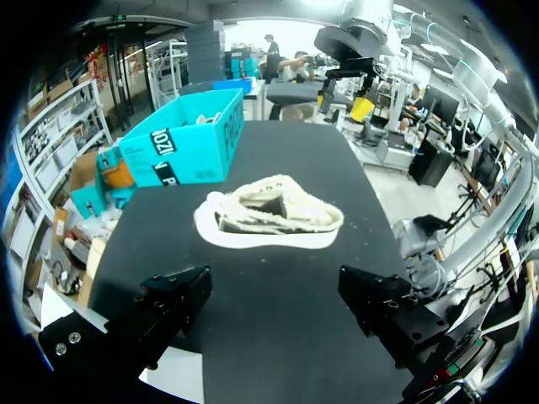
If the photo were a map with north at the top, would the teal shoebox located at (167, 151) be north of the shoe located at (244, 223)?
A: no
B: yes
Answer: B: yes
A hand reaching in from which edge of the photo is less likely to knock the teal shoebox, left or right?
A: left
B: right
Answer: B: right
If the image is split into two equal columns numbered 0 and 1 from the left, which holds the teal shoebox, column 1 or column 0?
A: column 1
B: column 0
Answer: B: column 0
